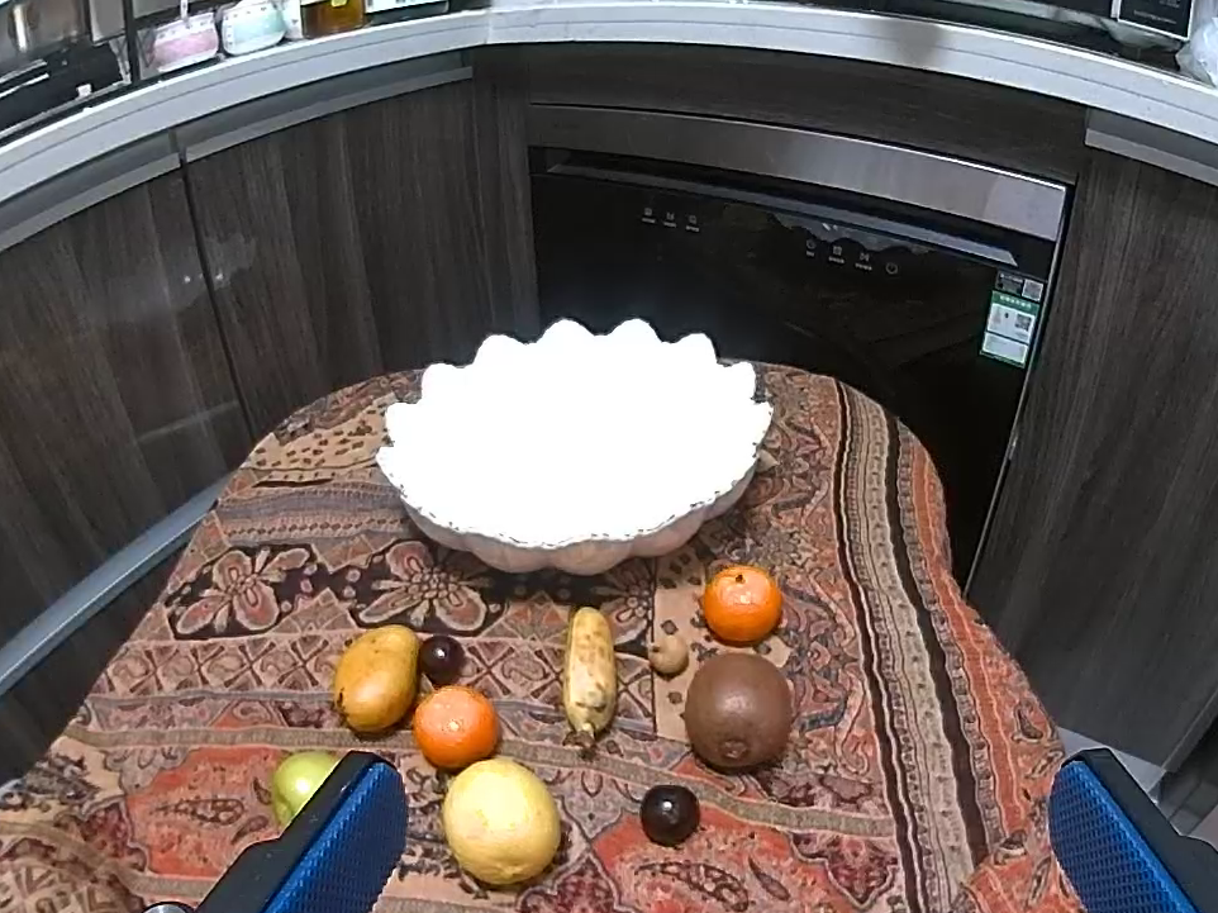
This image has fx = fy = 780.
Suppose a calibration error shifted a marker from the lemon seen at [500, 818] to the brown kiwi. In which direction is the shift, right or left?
right
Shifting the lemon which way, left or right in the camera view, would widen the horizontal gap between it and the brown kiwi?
left
